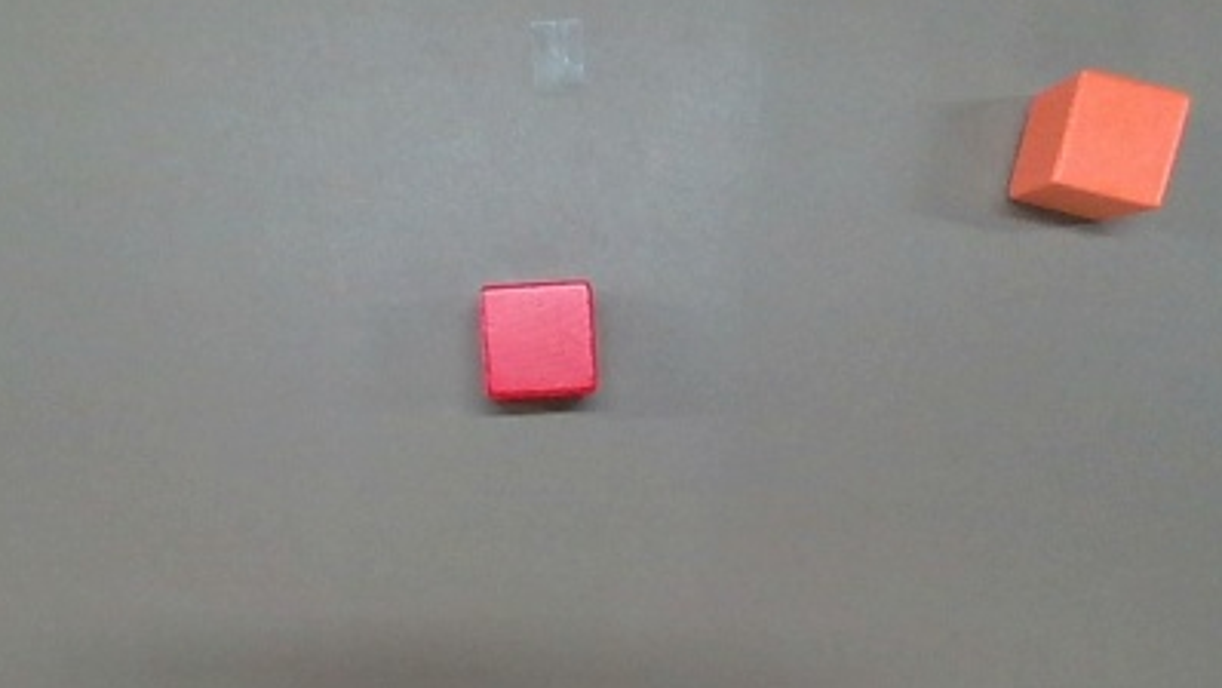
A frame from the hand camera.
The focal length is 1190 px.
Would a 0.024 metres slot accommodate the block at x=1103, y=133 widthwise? nope
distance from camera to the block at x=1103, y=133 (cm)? Roughly 51.0 centimetres.
